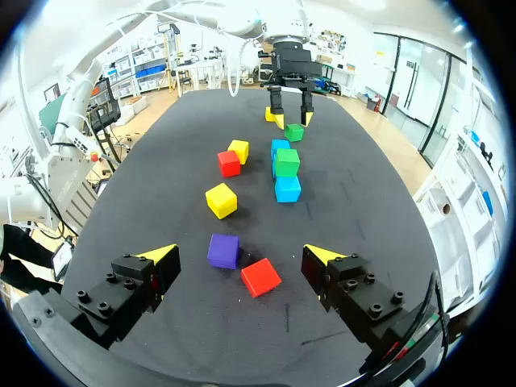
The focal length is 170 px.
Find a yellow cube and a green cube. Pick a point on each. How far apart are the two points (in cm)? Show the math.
Yellow cube: pixel (221, 199), depth ≈ 21.4 cm
Green cube: pixel (287, 157), depth ≈ 22.8 cm
Gap across the image ≈ 10.5 cm
Depth gap = 22.8 - 21.4 = 1.4 cm
Total distance = sqrt(gap across the image^2 + depth gap^2) = sqrt(10.5^2 + 1.4^2) = 10.6 cm
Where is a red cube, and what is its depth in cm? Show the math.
Position in the image: (228, 159)
Edge pixels: (226, 151), (232, 175)
Apparent span = sqrt((232 - 226)^2 + (175 - 151)^2) = 25 px
Actual span ≈ 4.0 cm
Distance = focal length * actual span / apparent span = 170 * 4.0 / 25 = 27.2 cm
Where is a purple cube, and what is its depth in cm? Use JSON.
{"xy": [222, 251], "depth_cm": 16.7}
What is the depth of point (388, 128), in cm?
244.6
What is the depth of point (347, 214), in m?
0.23
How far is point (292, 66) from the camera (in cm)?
23.1
